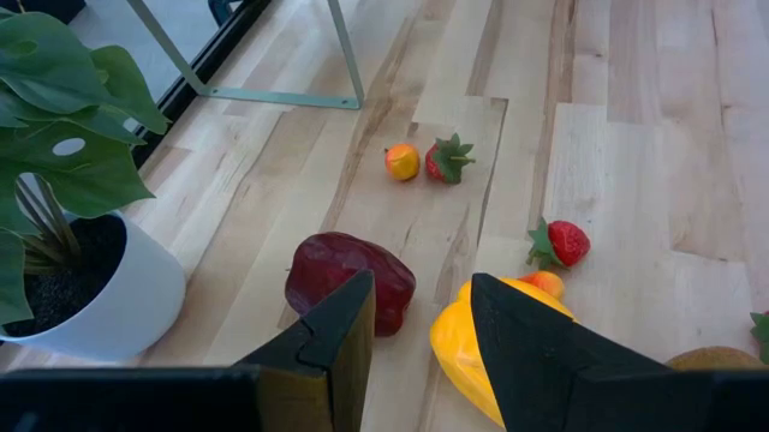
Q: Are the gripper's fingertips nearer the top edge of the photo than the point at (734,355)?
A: Yes.
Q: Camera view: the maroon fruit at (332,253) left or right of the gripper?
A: The maroon fruit at (332,253)? left.
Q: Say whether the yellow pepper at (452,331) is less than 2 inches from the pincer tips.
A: No
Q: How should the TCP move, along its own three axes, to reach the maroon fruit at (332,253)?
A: The fingertips will meet the maroon fruit at (332,253) after a gripper-frame move of 1.8 inches left, 1.9 inches down and 5.0 inches forward.
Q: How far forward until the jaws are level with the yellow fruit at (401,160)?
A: The yellow fruit at (401,160): 8.9 inches.
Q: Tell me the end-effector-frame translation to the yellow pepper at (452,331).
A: It's 1.0 inches right, 2.9 inches down and 3.1 inches forward in the gripper's frame.
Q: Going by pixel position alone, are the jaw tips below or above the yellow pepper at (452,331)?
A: In the shot, the jaw tips are above the yellow pepper at (452,331).
